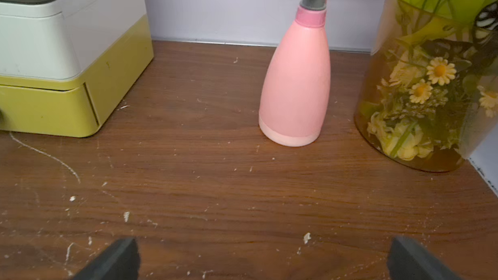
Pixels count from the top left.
If the jaws kept going straight ahead, would they pass within 2.3 centimetres of the pink spray bottle at (295, 89)? (yes/no)
no
Give me the fingertip distance to the yellow drawer at (42, 111). I need it in cm.
31
Would the gripper still be short of the pink spray bottle at (295, 89) after advancing 40 centimetres in the direction it points? (yes/no)
no
